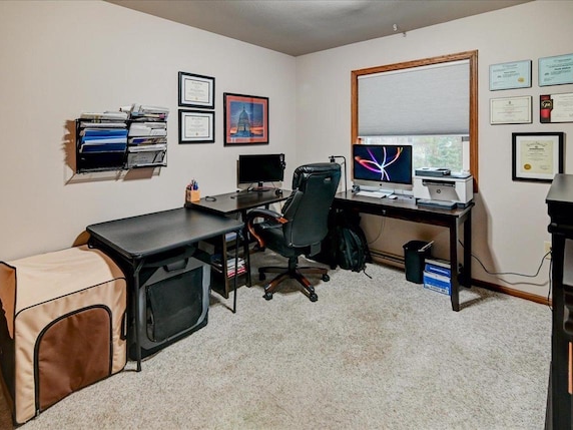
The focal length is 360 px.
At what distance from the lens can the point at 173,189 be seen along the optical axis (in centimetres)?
317

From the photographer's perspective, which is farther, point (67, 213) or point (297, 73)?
point (297, 73)

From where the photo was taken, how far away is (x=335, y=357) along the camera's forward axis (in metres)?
2.19

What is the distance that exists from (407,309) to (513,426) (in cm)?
116

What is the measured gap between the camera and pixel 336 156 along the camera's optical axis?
3983mm

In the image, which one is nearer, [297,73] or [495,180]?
[495,180]

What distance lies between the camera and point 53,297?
5.91ft

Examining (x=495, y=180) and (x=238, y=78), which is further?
(x=238, y=78)

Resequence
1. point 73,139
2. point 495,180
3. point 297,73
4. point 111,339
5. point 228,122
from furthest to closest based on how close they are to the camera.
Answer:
1. point 297,73
2. point 228,122
3. point 495,180
4. point 73,139
5. point 111,339

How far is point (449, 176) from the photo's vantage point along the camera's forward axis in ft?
9.53

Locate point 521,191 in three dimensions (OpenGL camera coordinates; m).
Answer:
(1.87, 0.18, -2.83)

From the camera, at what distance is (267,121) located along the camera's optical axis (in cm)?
402

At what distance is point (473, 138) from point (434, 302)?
1.41 m

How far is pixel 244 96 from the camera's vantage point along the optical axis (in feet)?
12.2

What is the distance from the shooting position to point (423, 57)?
324 cm

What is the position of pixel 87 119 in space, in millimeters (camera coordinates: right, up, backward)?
(-1346, 644, -2418)

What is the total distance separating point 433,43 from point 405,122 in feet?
2.33

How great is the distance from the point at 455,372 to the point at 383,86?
8.73 feet

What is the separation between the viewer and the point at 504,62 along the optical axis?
2.80 m

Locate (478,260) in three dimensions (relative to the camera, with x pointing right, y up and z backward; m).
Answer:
(1.69, -0.40, -3.13)

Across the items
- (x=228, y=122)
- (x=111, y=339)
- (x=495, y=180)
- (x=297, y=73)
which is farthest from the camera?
(x=297, y=73)

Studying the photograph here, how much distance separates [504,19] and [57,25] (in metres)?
3.25

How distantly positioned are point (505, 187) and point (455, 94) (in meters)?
0.91
